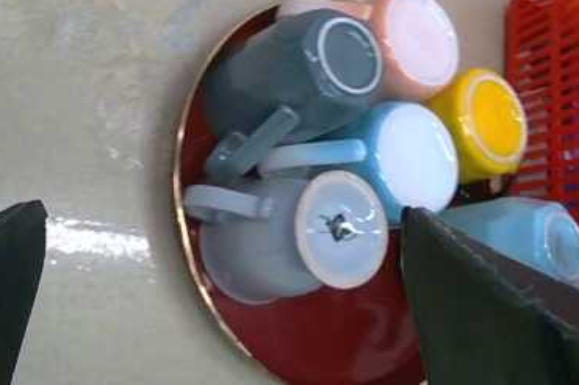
Where does the tray located at column 338, row 352 sit, left or right, with respect to the gripper? Answer: Right
How far do I need to slide sideways to line up with the mug located at column 518, row 235, in mm? Answer: Right 185 mm
How deep is the mug located at column 518, row 235 relative to the fingertips, in the gripper's pointing direction, in mm? Answer: 127 mm
At what distance from the camera does the tray located at column 338, row 352 appear, in mm? Answer: 440 mm
